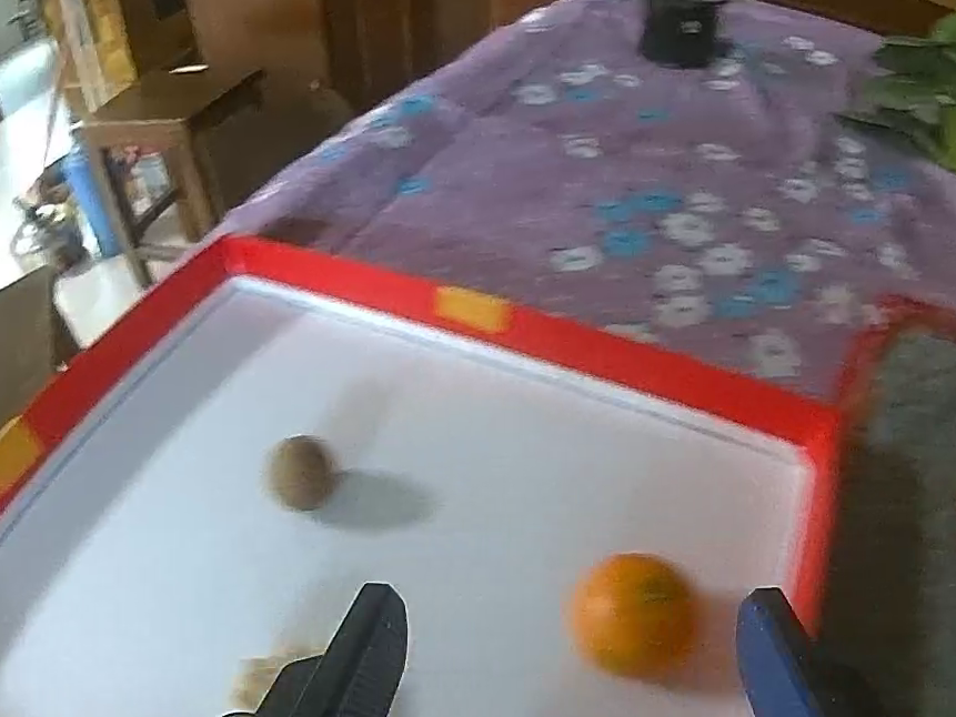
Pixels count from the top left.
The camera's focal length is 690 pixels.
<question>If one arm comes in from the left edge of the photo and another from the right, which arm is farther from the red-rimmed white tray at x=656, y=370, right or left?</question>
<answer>left</answer>
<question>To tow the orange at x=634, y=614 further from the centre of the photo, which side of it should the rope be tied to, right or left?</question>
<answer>right</answer>
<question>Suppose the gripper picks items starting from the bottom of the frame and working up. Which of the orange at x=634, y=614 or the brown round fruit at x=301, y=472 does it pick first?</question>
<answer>the orange</answer>
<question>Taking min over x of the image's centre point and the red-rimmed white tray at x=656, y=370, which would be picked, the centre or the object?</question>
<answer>the centre</answer>
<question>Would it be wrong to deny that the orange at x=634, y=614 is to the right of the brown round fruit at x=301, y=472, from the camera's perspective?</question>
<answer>yes</answer>
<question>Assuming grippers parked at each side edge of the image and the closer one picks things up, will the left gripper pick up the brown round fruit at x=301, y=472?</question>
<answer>yes</answer>
